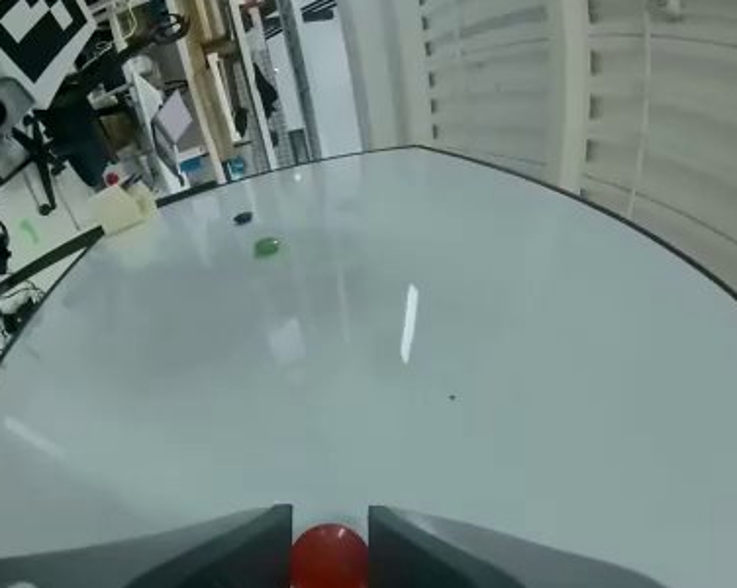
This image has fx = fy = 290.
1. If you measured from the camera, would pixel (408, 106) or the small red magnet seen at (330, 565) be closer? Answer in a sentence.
Of pixel (408, 106) and the small red magnet seen at (330, 565), the lower depth value goes to the small red magnet seen at (330, 565).
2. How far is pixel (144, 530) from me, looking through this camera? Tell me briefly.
The range from the camera to pixel (144, 530) is 8.8 cm.
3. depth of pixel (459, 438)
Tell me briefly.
Pixel (459, 438) has a depth from the camera of 13.1 cm.
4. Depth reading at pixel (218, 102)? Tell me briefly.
Pixel (218, 102) has a depth from the camera of 188.4 cm.
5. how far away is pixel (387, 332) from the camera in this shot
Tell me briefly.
Pixel (387, 332) lies at roughly 20.0 cm from the camera.
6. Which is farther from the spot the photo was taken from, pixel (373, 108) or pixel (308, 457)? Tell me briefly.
For pixel (373, 108) versus pixel (308, 457), the deeper object is pixel (373, 108).
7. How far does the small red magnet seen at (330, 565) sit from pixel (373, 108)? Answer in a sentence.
A string stretched from pixel (373, 108) to the small red magnet seen at (330, 565) would measure 319.3 cm.
